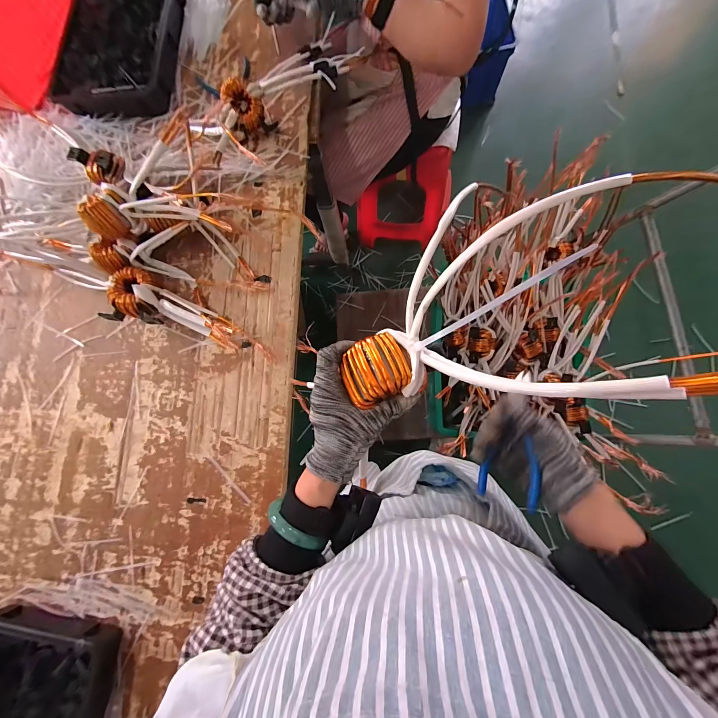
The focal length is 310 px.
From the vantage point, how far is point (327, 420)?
0.288 metres

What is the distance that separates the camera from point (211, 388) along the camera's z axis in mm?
575

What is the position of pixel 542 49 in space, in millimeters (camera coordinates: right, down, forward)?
(993, -1679, 1657)

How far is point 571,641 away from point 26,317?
0.982 metres

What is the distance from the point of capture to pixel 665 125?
4.445 ft

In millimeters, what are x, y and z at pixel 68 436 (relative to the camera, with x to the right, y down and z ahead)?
(-562, 150, 592)

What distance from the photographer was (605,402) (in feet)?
3.761

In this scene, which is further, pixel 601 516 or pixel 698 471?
pixel 698 471

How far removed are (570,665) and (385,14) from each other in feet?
2.934

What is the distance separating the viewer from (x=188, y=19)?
720 mm

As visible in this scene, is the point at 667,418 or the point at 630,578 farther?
the point at 667,418

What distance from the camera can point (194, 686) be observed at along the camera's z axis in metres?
0.234

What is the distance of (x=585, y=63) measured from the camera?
153.5 cm

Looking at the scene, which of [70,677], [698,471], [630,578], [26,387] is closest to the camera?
[630,578]

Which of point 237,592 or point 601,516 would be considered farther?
point 601,516

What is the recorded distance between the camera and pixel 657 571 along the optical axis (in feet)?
0.878

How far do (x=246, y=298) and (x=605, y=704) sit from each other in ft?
2.054

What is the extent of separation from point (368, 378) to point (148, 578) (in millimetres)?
573

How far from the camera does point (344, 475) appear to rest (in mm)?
296

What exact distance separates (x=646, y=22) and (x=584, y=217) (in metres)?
1.763

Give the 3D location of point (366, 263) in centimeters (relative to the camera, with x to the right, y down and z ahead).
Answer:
(3.3, -43.0, 137.0)

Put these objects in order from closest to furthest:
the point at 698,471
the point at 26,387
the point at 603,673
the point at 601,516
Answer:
the point at 603,673 < the point at 601,516 < the point at 26,387 < the point at 698,471

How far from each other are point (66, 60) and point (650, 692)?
115.5 cm
